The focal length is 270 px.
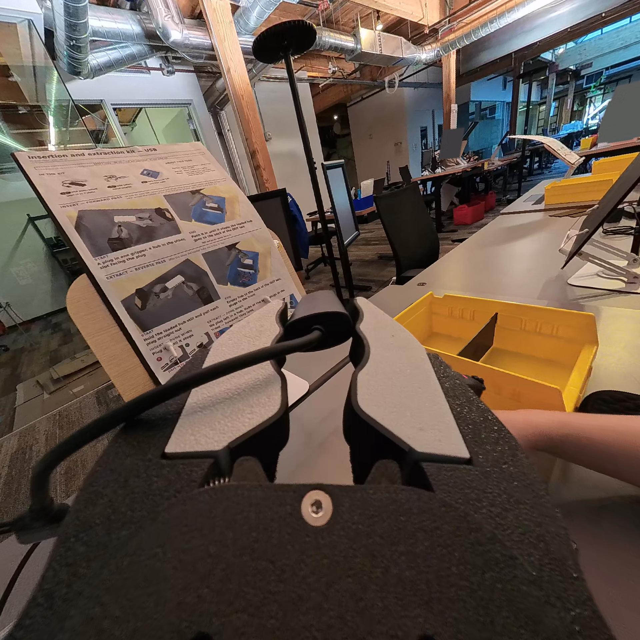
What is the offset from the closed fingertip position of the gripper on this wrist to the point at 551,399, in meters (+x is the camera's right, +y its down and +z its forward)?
(0.297, 0.110, 0.199)

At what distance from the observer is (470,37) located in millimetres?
4359

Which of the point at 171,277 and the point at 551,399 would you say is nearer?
the point at 551,399

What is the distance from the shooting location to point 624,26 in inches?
169.69

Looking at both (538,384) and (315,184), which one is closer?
(538,384)

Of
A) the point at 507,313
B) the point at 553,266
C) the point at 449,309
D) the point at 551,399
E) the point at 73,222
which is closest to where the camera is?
the point at 551,399

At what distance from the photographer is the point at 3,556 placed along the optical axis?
391 millimetres

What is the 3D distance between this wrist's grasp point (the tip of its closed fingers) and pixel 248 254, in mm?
382

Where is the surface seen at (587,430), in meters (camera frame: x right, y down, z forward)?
(0.287, 0.119, 0.288)

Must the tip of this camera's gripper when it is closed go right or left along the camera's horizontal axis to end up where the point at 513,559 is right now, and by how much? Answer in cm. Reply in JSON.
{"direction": "right", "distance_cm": 3.3}

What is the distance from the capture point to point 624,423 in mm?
284

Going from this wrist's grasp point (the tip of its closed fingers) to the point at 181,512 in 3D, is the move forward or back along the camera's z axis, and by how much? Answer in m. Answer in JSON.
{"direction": "back", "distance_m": 0.096}

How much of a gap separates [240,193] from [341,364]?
0.42m

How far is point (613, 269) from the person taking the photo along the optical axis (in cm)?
72.3

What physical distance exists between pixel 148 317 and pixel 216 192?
0.26 metres

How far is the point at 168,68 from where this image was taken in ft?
10.01

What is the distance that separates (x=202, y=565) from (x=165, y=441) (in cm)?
3.0

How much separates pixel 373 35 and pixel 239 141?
8.171 ft

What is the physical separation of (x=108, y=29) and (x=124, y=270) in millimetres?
3428

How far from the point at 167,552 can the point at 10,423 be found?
3.28m

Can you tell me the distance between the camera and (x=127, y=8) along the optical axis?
8.365 feet

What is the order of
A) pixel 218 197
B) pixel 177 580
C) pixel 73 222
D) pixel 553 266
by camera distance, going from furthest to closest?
pixel 553 266
pixel 218 197
pixel 73 222
pixel 177 580

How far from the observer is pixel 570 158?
65.17 inches

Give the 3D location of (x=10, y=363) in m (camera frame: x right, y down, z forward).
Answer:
(-3.895, 0.552, 3.383)

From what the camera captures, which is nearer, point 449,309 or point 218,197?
point 218,197

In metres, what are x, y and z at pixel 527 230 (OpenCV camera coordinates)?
(1.016, -0.439, 1.317)

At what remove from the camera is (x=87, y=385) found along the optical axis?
236.6 cm
